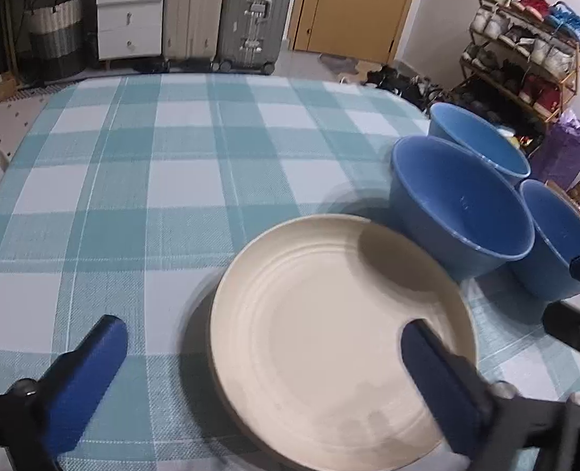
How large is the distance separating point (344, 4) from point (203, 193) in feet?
8.895

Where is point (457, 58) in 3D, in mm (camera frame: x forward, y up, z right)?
(2141, 1422, 1418)

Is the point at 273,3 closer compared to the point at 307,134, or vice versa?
the point at 307,134

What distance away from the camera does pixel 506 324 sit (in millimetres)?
325

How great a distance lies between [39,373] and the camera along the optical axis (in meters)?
0.187

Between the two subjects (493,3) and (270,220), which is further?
(493,3)

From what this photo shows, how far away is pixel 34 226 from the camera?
275 millimetres

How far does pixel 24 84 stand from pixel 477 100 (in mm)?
3078

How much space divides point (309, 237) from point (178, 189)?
0.539 ft

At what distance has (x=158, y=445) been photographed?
0.607 feet

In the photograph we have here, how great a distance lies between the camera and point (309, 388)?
230mm

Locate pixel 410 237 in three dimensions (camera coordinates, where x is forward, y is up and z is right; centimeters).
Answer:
(31.7, -0.3, 12.3)

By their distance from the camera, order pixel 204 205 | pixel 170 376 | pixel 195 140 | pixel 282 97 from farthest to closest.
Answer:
pixel 282 97, pixel 195 140, pixel 204 205, pixel 170 376

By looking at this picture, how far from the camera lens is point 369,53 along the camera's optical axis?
2652mm

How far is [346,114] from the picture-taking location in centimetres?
58.0

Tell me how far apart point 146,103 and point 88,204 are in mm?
249

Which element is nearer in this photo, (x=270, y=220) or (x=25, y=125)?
(x=270, y=220)

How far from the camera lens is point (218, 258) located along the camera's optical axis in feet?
1.015

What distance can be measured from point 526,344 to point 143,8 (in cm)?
212.6

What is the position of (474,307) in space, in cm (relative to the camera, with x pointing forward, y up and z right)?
(33.4, -8.6, 22.0)

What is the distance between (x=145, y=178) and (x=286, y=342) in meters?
0.256

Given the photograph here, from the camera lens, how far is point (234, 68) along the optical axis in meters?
1.931

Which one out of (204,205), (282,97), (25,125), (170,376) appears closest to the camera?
(170,376)
